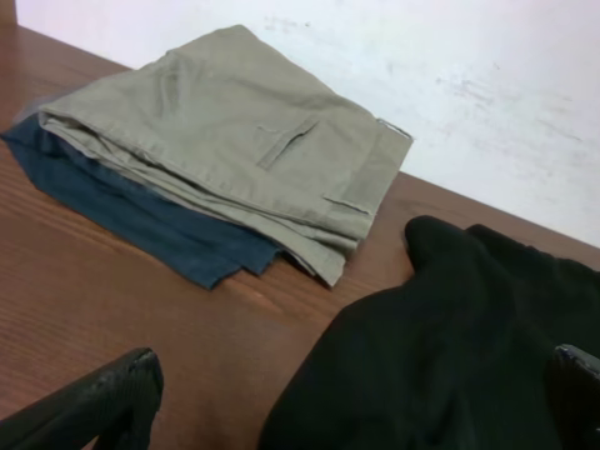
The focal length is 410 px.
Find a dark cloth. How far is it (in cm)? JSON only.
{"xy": [204, 245], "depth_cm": 31.8}
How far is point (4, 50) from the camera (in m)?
0.489
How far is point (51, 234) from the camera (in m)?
0.293
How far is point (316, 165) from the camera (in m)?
0.396
